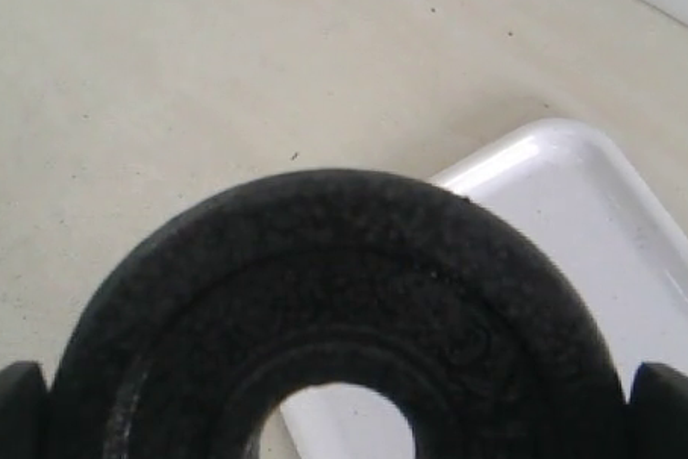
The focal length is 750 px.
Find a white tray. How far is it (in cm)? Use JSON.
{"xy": [556, 179], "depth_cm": 37.0}
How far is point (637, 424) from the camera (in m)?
0.100
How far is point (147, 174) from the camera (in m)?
0.432
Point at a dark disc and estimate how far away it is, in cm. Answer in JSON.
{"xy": [382, 284], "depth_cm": 9.7}
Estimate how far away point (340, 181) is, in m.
0.097
